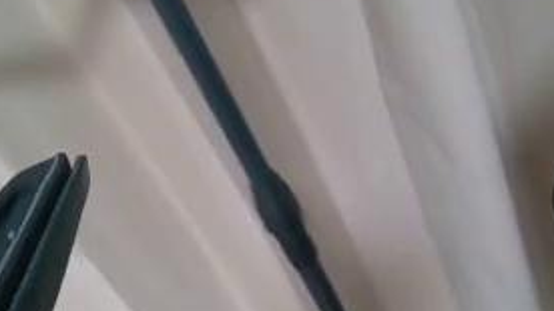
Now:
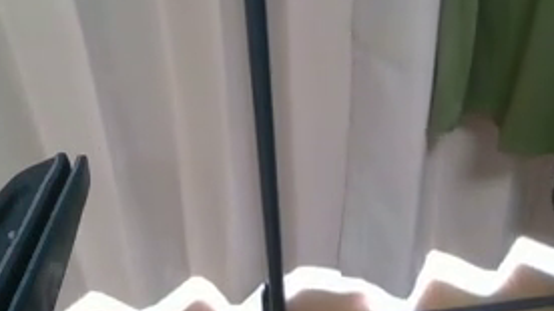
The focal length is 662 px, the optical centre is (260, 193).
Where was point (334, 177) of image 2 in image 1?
out of view
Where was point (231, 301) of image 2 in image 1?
out of view
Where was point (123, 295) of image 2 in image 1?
out of view
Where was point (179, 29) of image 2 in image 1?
[256, 296]
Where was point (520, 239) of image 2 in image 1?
out of view
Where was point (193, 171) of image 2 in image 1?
out of view
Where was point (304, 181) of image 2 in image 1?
out of view
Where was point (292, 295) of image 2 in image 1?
out of view
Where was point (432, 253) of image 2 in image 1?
out of view
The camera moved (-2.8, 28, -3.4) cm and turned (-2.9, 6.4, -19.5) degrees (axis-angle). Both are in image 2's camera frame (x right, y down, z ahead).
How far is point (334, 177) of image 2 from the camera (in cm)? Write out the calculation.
Match in image 1: out of view, so can't triangulate
Depth by eye ≈ 106.4 cm
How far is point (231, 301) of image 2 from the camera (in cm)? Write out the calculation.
Match in image 1: out of view, so can't triangulate
Depth by eye ≈ 117.3 cm
